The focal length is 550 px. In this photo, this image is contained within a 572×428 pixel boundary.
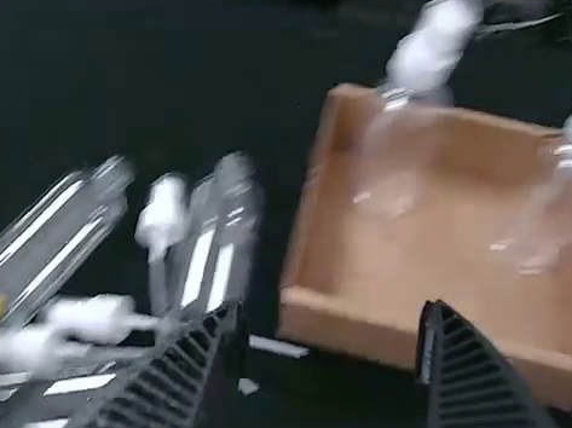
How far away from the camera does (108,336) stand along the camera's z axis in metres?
0.294

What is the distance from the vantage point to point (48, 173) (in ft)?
1.176

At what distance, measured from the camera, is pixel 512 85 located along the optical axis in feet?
1.389

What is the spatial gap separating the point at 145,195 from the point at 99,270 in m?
0.057

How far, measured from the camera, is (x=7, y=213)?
34.3 centimetres

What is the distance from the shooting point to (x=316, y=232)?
346mm

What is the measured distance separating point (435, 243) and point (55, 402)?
0.233 metres

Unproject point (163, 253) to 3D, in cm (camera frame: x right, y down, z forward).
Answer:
(-7.2, 2.3, 32.6)

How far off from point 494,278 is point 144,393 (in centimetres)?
27.5

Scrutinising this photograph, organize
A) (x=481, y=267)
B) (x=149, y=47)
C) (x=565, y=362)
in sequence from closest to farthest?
1. (x=565, y=362)
2. (x=481, y=267)
3. (x=149, y=47)

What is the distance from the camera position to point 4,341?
0.289m

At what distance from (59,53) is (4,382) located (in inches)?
9.78

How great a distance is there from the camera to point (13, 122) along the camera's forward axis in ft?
1.250

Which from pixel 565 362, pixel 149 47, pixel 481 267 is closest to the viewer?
pixel 565 362

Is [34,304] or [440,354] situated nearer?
[440,354]

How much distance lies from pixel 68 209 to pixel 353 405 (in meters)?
0.199

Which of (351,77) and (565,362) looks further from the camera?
(351,77)

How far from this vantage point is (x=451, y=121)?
1.121 ft

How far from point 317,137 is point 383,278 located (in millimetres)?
114

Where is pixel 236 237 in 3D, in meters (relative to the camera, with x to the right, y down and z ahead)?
(-0.029, 0.014, 0.325)

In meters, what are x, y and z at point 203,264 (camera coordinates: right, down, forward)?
(-0.047, 0.029, 0.316)

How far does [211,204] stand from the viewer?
0.337 m

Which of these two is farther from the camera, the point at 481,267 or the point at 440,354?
the point at 481,267
